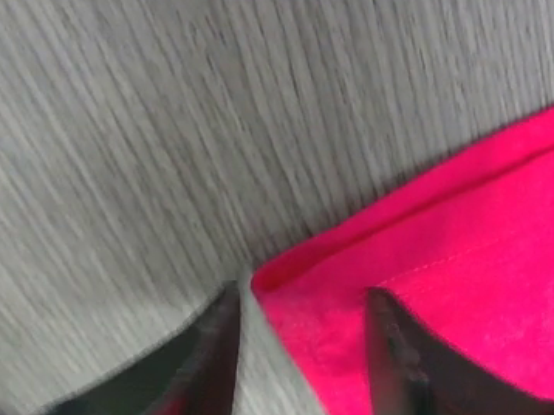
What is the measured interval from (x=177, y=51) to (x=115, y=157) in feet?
0.09

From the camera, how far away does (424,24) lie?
0.13 metres

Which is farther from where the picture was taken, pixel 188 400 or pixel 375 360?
pixel 375 360

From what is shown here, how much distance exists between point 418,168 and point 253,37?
0.05 m

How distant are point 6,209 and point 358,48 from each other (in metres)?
0.09

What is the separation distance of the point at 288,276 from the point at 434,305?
41 mm

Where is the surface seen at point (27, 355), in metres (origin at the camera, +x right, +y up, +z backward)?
(-0.061, -0.037, -0.153)

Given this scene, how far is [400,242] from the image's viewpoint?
0.15 meters

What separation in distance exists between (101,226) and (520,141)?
3.95 inches

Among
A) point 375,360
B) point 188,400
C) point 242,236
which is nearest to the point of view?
point 188,400

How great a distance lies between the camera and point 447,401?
0.08m

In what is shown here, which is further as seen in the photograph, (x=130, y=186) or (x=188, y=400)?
(x=130, y=186)

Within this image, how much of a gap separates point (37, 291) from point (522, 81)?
0.12 meters

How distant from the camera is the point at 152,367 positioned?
95 millimetres

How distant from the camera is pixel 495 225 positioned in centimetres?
15.1

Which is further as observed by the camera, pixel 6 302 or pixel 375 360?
pixel 6 302

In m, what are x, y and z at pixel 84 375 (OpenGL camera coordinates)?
(-0.049, -0.043, -0.157)

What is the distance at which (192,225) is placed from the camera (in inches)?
5.65

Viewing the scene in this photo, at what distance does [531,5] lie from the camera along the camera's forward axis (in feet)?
0.43

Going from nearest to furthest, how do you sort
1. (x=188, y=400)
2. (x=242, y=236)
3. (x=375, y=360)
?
(x=188, y=400), (x=375, y=360), (x=242, y=236)

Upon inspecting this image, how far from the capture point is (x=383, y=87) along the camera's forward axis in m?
0.14

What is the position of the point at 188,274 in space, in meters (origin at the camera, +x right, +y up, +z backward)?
(-0.021, -0.016, -0.149)

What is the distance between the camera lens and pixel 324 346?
16.0 centimetres
